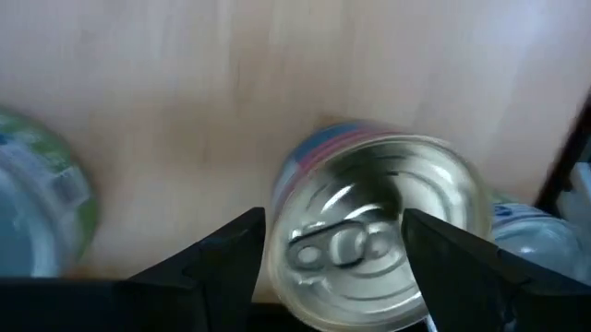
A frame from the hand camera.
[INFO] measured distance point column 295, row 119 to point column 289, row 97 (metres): 0.01
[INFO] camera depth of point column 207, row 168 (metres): 0.14
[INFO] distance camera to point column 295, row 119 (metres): 0.14
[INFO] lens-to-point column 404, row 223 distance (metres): 0.09
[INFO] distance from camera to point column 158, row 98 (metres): 0.12
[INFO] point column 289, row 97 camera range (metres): 0.13
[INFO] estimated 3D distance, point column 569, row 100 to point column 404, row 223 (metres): 0.13
